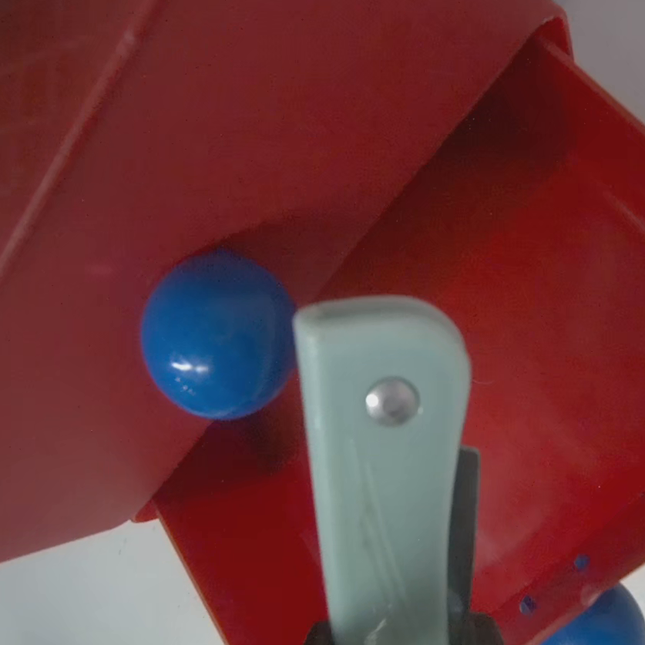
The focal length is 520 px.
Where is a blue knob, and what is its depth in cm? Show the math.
Location: (216, 320)
Edges: (217, 250), (217, 418)
Size in the image = 418 - 250 = 168 px
Physical size ≈ 3.1 cm
Distance = focal length · physical size / size in the image = 520 · 3.1 / 168 = 9.6 cm
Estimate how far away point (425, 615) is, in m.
0.078
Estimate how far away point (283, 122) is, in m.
0.099
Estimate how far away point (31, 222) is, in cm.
8.2
